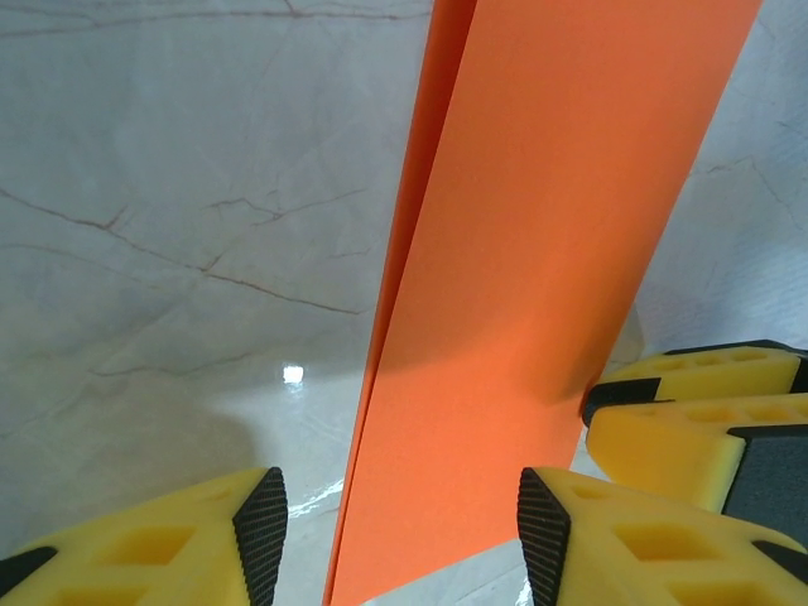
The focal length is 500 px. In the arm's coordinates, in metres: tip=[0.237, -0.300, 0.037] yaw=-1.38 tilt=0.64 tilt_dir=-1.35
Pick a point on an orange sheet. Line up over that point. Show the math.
Orange sheet: at (585, 100)
Going straight down, the gripper lands at: (345, 437)
Offset right in the image ≈ 0.064 m
Offset up in the image ≈ 0.066 m
Image right, in the arm's axes = (cos(yaw), sin(yaw)) = (cos(-1.38), sin(-1.38)) = (0.190, -0.982)
Image up, in the arm's axes = (-sin(yaw), cos(yaw)) = (0.982, 0.190)
Move = offset right × image right + offset up × image up = 0.064 × (0.190, -0.982) + 0.066 × (0.982, 0.190) = (0.077, -0.050) m
New position = tip + move = (0.237, -0.300) + (0.077, -0.050) = (0.314, -0.350) m
Distance to move = √(0.077² + (-0.050)²) = 0.092 m
Already lined up (within 0.02 m)? 0.092 ≥ 0.02, so no
